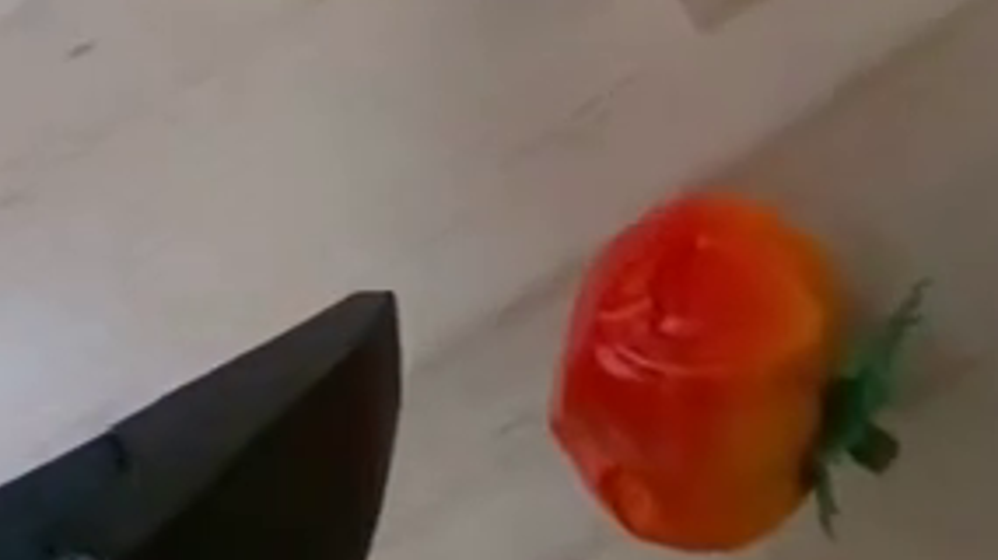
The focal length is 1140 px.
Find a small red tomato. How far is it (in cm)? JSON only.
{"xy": [716, 404], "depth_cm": 9.7}
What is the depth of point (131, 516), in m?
0.064
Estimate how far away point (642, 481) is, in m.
0.101
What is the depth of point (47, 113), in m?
0.140
